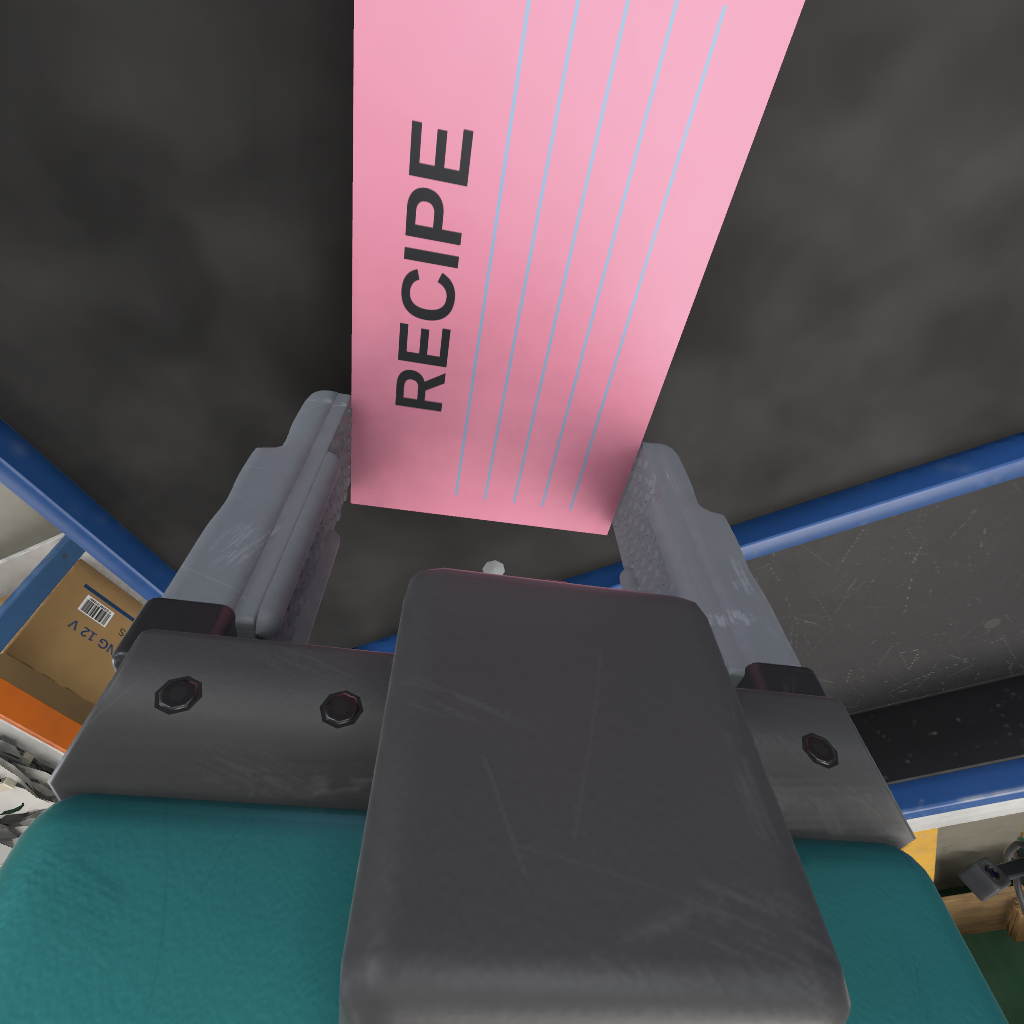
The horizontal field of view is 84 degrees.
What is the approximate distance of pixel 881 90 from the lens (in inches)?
4.94

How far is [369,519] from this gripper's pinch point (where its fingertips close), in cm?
6.1

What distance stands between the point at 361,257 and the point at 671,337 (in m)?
0.07

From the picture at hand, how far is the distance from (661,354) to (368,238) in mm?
71

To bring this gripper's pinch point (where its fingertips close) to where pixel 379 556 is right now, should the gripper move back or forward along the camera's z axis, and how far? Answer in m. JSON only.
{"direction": "forward", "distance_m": 0.050}

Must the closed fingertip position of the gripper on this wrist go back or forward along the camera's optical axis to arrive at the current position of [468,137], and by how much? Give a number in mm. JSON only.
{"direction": "back", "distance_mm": 49}

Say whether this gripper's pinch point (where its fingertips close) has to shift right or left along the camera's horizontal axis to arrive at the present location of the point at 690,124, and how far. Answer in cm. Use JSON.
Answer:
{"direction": "right", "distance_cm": 3.9}

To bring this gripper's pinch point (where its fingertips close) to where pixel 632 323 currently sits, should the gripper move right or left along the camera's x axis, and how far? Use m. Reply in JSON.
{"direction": "right", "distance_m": 0.033}

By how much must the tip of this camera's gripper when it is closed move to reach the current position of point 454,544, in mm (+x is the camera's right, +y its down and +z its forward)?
(-15, 26, 47)

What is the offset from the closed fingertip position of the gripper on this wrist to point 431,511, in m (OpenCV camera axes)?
(-0.018, 0.014, 0.007)

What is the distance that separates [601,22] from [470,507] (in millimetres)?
110

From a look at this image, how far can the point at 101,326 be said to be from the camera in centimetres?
15.3

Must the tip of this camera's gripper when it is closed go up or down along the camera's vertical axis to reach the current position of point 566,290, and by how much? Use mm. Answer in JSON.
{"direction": "up", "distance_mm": 36}

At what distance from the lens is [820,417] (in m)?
0.18

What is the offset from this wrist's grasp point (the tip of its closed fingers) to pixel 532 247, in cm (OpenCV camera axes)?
(1.0, -4.3, -3.6)

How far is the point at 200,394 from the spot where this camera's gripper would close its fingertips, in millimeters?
89

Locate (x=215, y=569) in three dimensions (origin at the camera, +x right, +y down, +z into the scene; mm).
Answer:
(-47, 9, 90)

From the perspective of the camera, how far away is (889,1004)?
53 mm

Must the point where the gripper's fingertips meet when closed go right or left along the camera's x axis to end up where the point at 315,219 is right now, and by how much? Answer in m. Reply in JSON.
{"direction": "left", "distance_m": 0.043}

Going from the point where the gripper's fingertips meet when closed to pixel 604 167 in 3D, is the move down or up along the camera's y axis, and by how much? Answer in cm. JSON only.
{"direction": "up", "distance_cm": 5.4}
